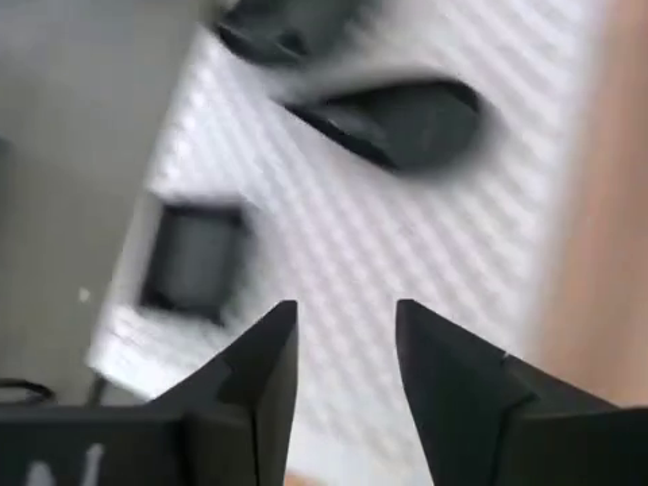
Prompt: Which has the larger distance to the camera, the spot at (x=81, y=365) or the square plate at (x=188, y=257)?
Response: spot at (x=81, y=365)

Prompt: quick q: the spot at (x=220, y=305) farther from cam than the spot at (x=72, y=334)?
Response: No

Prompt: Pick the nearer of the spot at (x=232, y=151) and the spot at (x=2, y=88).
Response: spot at (x=232, y=151)

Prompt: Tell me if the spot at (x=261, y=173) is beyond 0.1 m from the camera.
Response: Yes

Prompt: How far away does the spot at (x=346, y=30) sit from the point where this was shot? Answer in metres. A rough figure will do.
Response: 0.22

